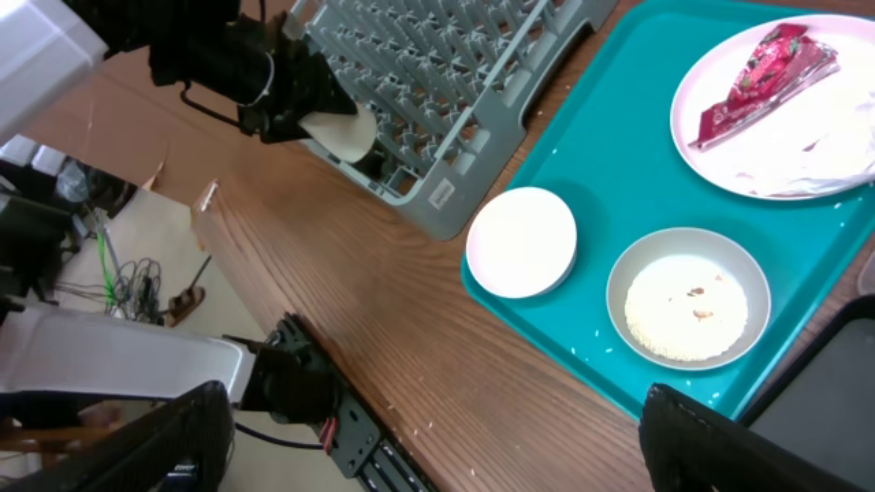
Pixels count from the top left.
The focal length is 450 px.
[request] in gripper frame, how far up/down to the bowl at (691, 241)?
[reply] 3.5 inches down
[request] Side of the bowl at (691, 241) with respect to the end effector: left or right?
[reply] right
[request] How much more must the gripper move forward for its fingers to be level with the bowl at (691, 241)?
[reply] 11.4 inches
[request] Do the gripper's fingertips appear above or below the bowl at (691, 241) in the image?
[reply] below
